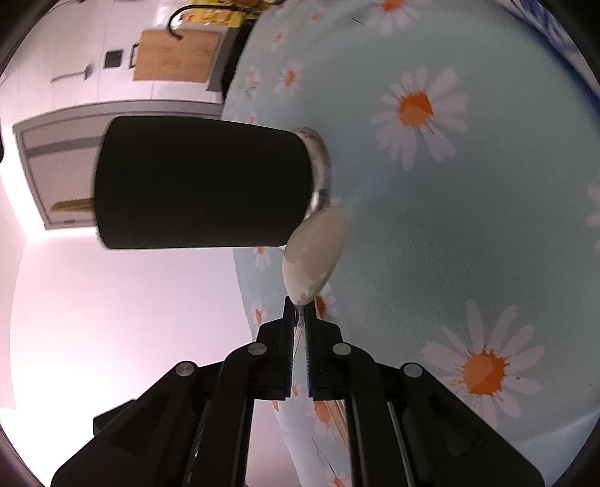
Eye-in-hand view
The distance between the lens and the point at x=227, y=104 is 52.4cm.
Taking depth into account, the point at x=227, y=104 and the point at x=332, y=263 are 63.1cm apart.
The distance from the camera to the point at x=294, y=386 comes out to 21.9cm.
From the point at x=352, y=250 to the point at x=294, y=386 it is 17.0cm.
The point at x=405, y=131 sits 10.2cm from the camera.
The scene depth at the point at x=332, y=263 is 8.5cm.
